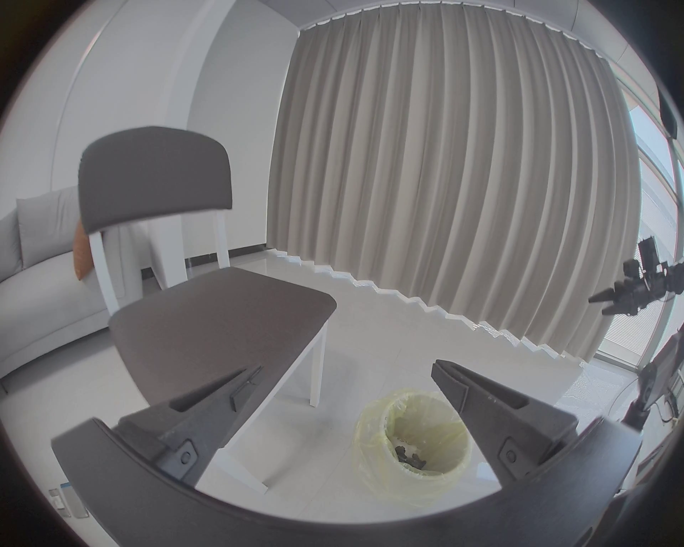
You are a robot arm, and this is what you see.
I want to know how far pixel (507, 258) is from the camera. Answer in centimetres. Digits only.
104.5

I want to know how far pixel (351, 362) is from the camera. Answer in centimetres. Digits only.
97.2

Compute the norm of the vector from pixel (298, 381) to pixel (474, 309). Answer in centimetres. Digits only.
133.6

